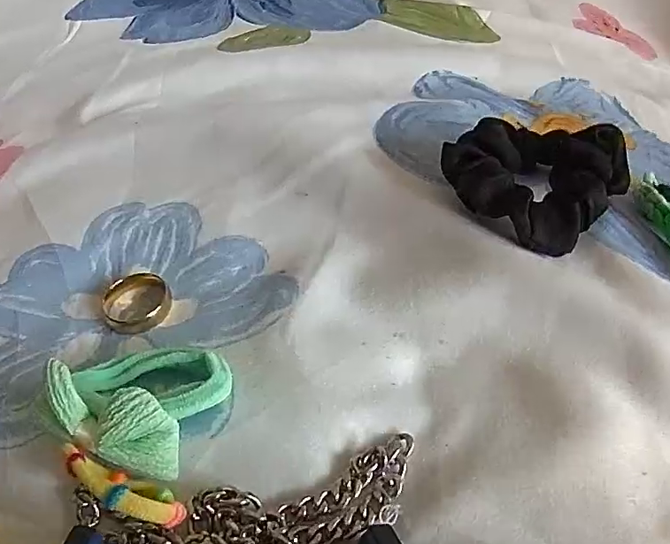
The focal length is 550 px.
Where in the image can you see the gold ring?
[135,301]

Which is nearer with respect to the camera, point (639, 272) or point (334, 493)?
point (334, 493)

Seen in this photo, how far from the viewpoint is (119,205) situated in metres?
0.201

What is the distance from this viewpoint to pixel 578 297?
158 mm

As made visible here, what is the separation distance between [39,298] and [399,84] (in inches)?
7.99

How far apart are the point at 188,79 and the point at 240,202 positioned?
119 millimetres

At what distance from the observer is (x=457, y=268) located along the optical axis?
0.547 ft

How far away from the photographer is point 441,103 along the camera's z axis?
9.55 inches

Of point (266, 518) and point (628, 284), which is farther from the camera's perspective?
point (628, 284)

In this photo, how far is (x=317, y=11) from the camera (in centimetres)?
35.6

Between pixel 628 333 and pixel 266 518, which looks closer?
pixel 266 518

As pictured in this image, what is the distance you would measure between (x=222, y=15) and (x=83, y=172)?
21.0 centimetres

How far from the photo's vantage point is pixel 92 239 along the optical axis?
7.42 inches

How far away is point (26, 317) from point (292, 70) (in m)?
0.189

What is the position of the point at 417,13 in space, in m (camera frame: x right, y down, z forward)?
(0.064, -0.184, 0.353)

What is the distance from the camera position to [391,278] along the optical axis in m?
0.168

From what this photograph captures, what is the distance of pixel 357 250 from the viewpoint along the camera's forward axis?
6.97 inches

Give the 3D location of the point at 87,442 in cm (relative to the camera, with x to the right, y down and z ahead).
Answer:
(-5.9, 4.0, 11.5)
